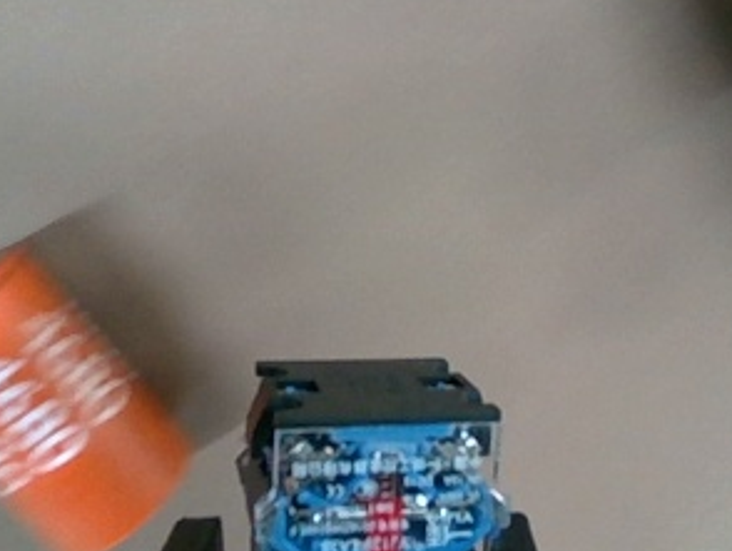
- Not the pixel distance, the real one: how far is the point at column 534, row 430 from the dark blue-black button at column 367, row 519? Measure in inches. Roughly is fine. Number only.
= 8
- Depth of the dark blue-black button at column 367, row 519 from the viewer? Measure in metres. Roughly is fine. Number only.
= 0.13
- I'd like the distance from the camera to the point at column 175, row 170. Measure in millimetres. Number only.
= 276
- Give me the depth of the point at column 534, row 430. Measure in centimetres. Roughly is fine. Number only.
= 32
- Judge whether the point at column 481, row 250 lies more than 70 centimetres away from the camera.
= no
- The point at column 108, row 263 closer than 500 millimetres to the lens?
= yes
